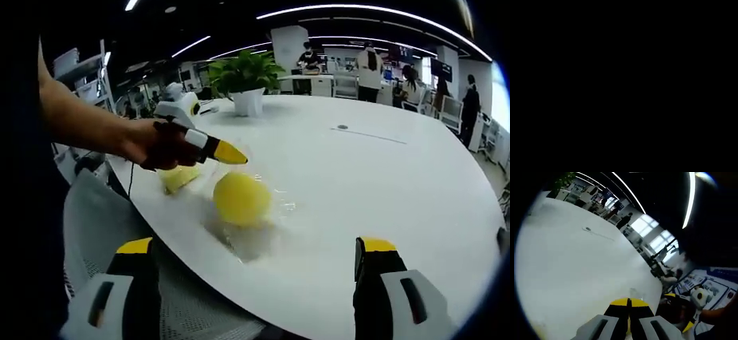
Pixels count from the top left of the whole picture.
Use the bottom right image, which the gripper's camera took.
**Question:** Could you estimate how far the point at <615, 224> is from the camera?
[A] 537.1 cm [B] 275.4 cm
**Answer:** [B]

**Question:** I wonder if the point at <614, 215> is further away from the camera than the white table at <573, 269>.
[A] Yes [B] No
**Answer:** [A]

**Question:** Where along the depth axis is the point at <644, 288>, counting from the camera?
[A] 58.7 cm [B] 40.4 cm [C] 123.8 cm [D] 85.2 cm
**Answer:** [B]

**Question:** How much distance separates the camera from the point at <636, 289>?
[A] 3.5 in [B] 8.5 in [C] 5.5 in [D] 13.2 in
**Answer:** [D]

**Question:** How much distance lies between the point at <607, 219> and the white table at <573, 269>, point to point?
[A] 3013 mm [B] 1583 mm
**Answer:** [A]

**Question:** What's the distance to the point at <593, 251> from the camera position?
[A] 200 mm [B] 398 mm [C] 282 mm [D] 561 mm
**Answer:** [C]

